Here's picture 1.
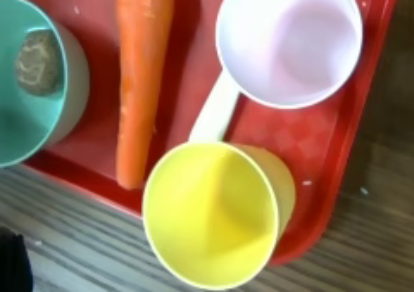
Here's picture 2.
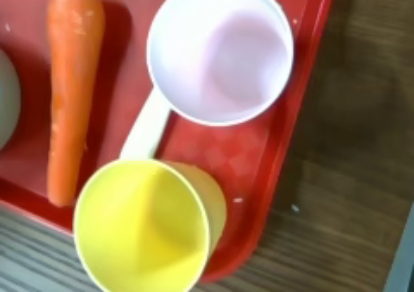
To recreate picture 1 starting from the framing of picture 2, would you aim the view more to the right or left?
left
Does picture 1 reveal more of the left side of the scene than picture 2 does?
yes
